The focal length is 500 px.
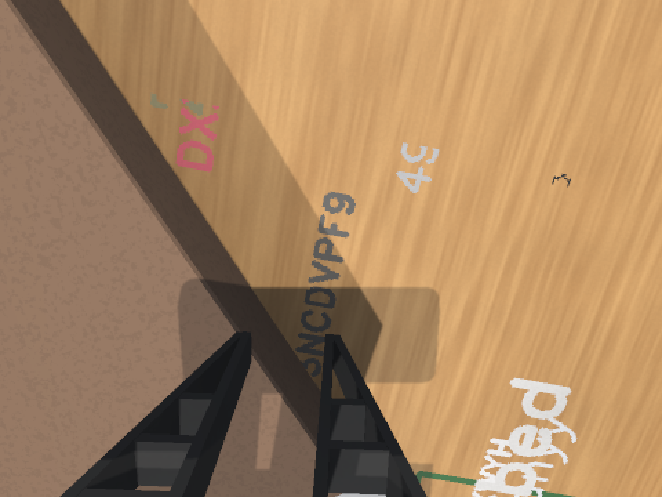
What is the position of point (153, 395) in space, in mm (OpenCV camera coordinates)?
(-49, 41, 138)

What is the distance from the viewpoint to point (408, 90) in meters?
0.141

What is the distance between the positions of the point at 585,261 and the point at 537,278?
0.050ft

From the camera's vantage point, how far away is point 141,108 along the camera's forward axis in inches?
5.65

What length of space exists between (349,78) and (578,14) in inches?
2.51

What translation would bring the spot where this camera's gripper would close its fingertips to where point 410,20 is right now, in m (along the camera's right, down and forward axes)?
(0.031, -0.083, 0.031)

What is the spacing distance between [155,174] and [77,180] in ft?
0.063

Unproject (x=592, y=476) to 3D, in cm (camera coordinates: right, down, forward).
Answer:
(9.5, 8.3, 18.1)

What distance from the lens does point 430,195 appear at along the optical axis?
0.150m

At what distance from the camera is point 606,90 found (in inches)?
5.53

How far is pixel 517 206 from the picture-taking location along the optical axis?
151mm

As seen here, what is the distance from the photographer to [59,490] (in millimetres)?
148

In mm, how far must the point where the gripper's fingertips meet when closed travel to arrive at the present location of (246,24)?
90

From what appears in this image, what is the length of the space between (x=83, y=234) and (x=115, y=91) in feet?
0.134

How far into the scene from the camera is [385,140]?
0.477 ft

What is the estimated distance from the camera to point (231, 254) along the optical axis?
15.7cm

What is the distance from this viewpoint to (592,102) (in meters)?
0.142

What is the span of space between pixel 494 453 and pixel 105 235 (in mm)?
148

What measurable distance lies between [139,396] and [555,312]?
12.9 cm

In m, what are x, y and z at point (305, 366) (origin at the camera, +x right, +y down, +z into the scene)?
(-0.009, 0.040, 0.168)
